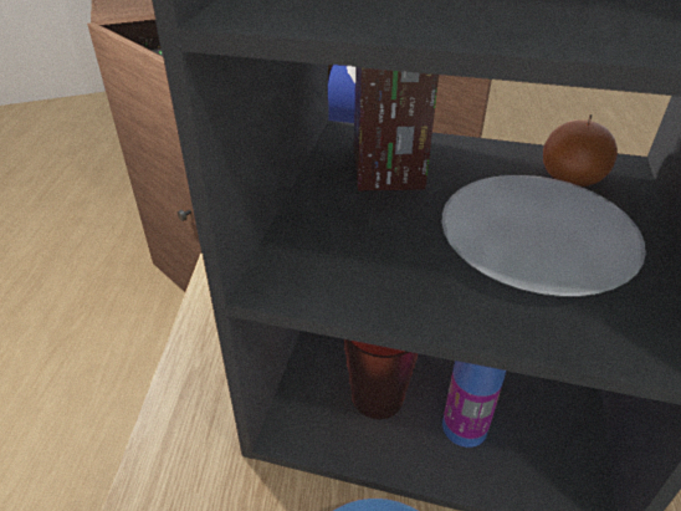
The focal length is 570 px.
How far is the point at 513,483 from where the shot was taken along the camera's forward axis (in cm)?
54.8

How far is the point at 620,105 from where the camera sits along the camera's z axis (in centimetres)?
249.6

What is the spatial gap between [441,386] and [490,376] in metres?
0.130

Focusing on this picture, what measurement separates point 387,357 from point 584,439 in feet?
0.762

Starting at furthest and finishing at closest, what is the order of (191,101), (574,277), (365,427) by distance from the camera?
(365,427)
(574,277)
(191,101)

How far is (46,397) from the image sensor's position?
4.397ft

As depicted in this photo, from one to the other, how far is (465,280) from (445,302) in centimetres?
3.1

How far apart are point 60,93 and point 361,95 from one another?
2.518 metres

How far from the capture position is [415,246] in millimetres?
486

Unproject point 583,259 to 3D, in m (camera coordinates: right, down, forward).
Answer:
(0.196, 0.003, 0.469)

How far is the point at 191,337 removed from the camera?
69.5 cm

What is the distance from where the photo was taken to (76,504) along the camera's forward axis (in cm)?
114.9

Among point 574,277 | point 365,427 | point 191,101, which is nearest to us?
point 191,101

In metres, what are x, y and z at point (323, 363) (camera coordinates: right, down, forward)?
(-0.019, 0.123, 0.652)

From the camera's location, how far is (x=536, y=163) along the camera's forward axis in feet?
1.925

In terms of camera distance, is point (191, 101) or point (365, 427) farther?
point (365, 427)

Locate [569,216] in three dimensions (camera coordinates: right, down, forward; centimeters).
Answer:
(20.0, -3.4, 50.5)

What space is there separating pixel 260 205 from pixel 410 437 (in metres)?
0.285

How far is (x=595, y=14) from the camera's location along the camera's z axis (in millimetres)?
311

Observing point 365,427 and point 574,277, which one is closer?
point 574,277

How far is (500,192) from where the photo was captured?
0.521 meters

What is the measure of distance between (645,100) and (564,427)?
2389 millimetres
